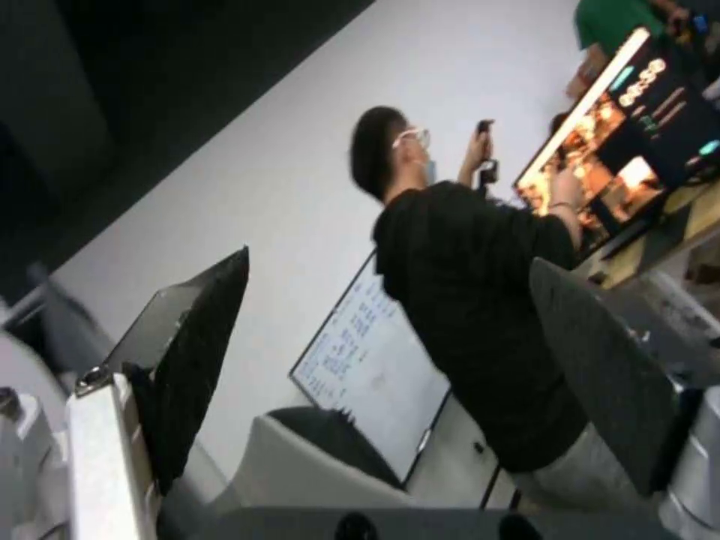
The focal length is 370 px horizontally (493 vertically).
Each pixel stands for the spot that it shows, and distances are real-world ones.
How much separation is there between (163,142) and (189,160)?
0.747 feet

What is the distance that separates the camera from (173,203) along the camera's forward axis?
2.968 metres

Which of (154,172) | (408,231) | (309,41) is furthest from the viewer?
(309,41)

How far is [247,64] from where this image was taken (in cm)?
345.2

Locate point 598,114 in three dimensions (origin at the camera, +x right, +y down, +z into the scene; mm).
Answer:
(820, -407, 1242)

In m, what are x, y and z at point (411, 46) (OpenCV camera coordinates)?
(0.519, -1.675, 3.594)

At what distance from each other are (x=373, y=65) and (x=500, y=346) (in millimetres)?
3139

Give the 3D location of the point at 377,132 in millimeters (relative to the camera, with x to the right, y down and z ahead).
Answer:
(57, -319, 1110)

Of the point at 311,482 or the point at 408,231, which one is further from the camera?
the point at 311,482

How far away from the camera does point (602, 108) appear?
1.222 m

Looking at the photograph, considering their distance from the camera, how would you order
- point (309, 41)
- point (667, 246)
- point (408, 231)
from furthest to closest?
point (309, 41)
point (667, 246)
point (408, 231)

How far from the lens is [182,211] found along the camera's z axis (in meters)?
2.955

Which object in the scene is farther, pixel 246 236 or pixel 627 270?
pixel 246 236

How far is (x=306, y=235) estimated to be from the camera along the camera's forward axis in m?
2.920

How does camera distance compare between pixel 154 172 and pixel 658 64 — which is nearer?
pixel 658 64

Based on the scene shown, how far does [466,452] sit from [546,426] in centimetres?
195.5

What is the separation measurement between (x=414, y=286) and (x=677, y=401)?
877mm

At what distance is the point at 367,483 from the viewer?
4.562 ft

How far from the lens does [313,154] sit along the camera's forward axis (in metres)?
3.186

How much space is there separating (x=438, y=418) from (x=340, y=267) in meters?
1.112

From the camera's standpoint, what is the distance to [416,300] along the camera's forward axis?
3.119 feet

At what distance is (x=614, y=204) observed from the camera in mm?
1366

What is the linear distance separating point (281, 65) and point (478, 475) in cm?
317.9
